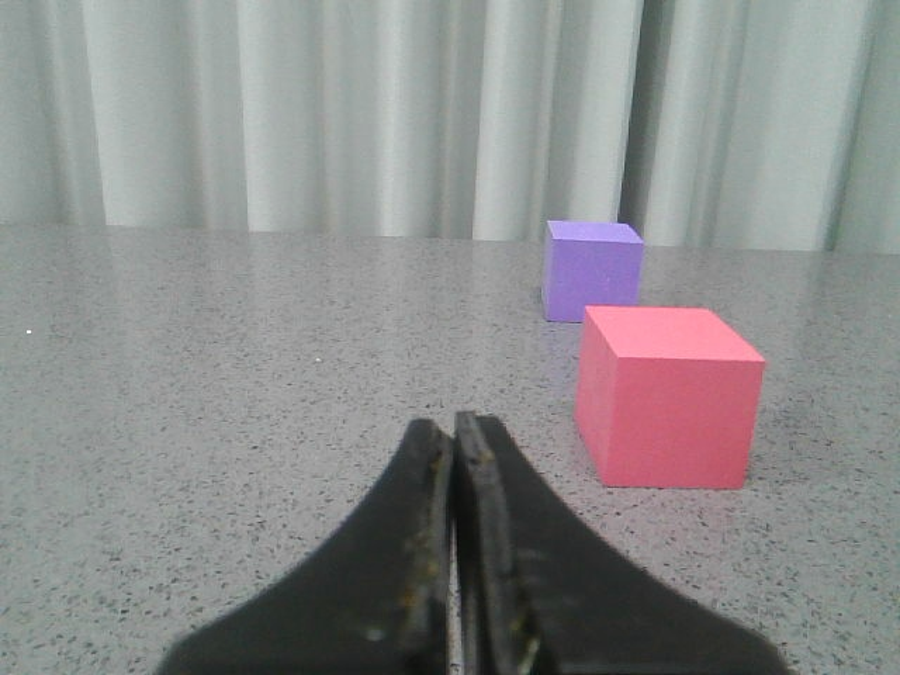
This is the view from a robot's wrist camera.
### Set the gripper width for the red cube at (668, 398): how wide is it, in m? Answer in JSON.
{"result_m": 0.082}

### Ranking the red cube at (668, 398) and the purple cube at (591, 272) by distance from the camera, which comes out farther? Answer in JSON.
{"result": "purple cube"}

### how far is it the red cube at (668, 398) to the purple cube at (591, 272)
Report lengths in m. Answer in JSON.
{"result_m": 0.201}

